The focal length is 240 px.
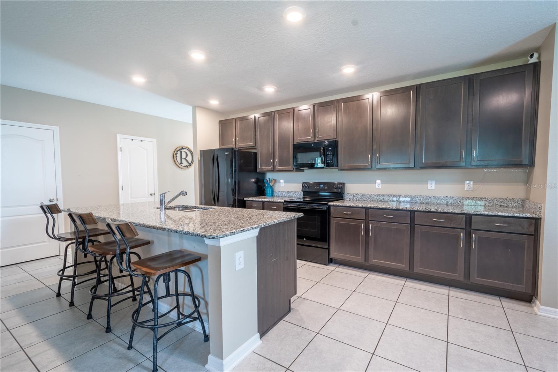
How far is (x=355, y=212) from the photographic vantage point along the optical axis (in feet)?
10.4

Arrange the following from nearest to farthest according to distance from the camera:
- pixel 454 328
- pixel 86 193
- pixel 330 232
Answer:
1. pixel 454 328
2. pixel 330 232
3. pixel 86 193

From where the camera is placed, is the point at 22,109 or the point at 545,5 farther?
the point at 22,109

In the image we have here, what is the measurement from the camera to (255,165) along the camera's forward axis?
4457 millimetres

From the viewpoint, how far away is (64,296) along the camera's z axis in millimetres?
2594

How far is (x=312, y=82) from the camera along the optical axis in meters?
3.36

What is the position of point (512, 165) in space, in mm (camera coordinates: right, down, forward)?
(2412, -214, 2494)

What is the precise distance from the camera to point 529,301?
2.36 meters

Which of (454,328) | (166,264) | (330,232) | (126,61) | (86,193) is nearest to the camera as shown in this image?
(166,264)

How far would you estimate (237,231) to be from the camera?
4.99ft

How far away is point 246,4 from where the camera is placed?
5.93 ft

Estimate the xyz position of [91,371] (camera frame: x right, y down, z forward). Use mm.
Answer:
(-1214, 1199, 1566)

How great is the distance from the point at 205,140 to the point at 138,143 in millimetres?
1560

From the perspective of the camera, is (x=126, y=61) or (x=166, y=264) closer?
(x=166, y=264)

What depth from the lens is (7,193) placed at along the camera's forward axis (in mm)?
3492

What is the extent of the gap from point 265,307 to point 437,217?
209cm

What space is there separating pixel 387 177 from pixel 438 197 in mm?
665

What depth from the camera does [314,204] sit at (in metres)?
3.45

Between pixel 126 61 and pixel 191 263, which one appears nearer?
pixel 191 263

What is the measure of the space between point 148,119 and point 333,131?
13.1 feet

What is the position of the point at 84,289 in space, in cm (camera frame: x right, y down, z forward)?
(-221, 118, 275)

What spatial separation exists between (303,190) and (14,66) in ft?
13.3

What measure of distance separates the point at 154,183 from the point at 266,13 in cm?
450
